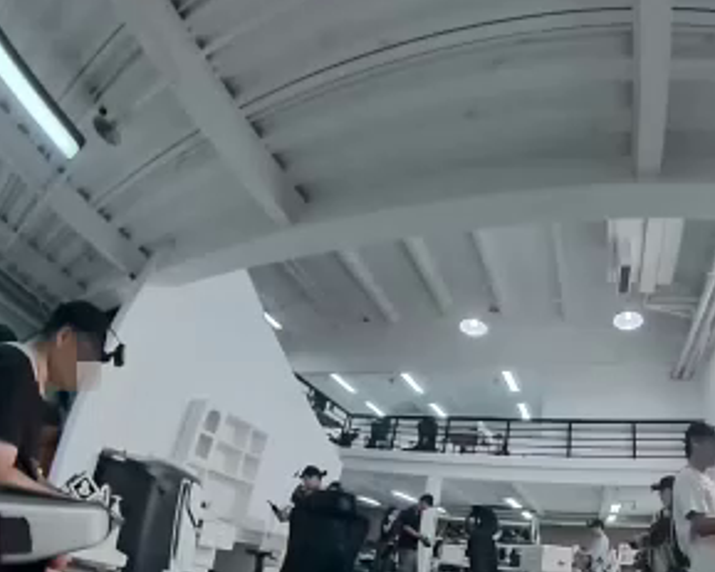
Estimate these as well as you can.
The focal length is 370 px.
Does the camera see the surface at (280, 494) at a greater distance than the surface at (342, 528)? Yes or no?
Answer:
Yes.
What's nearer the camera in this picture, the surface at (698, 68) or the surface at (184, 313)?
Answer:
The surface at (698, 68).
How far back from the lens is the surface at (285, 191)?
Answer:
248 cm.
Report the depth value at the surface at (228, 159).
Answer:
225 cm.
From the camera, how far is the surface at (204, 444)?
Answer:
425 cm.
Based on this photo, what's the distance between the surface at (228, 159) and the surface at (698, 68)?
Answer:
234 cm.
